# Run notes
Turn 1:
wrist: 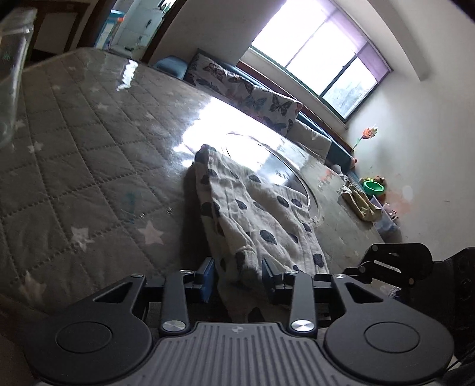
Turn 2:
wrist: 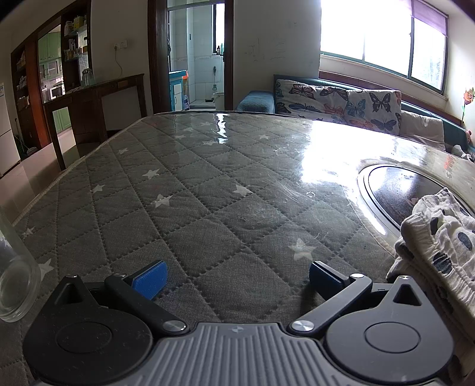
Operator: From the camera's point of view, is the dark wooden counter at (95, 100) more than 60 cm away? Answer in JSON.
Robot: {"estimate": true}
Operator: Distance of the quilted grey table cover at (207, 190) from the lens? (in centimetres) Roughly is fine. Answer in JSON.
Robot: {"estimate_cm": 25}
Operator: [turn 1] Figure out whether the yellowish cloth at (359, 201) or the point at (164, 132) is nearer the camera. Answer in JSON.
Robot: {"estimate": "point at (164, 132)"}
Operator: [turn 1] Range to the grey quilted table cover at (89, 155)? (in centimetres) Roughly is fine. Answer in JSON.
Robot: {"estimate_cm": 21}
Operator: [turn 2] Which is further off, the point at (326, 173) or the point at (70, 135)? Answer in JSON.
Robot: {"estimate": "point at (70, 135)"}
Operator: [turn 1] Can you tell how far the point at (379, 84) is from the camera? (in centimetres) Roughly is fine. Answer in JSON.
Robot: {"estimate_cm": 265}
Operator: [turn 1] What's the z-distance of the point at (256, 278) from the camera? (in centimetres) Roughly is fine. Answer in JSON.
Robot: {"estimate_cm": 15}
